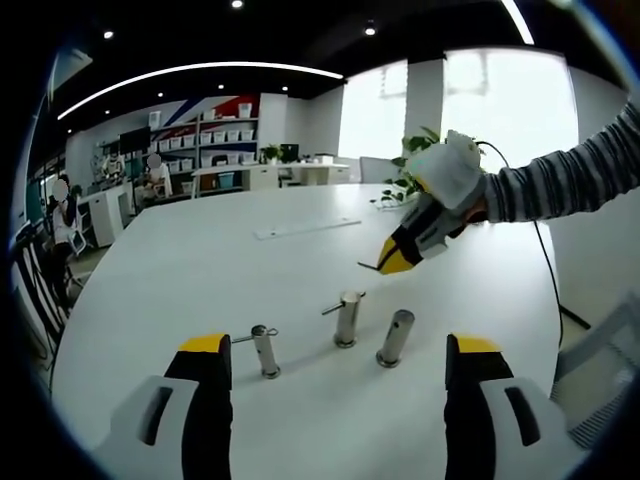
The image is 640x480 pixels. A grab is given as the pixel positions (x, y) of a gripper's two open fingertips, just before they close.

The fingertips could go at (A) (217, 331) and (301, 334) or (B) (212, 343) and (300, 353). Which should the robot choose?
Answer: B

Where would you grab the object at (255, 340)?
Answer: [[225, 371], [283, 334]]

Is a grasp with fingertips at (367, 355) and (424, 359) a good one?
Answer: No

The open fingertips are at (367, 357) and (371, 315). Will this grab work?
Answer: No

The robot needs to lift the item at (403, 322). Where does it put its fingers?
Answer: [[377, 332], [415, 343]]

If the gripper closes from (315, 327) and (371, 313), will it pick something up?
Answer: Yes

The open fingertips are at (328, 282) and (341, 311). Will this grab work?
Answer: No

